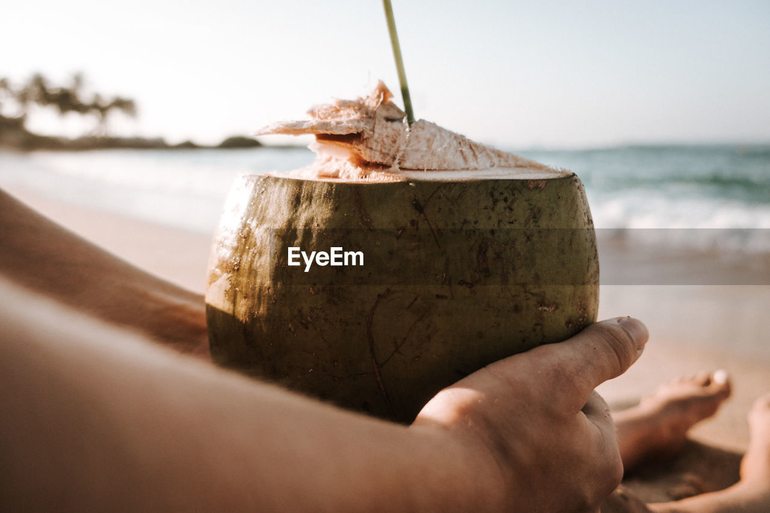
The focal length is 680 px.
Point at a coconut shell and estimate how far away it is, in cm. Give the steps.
Position in the image: (403, 287)
Edge pixels: (209, 302), (597, 262)
Apparent span = √((597 − 209)² + (302 − 262)²) = 390 px
Actual span ≈ 17.0 cm
Distance from the camera = focal length × actual span / apparent span = 680 × 17.0 / 390 = 29.6 cm
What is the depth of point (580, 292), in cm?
31.4
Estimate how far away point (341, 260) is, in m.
0.293
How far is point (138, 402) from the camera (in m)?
0.188
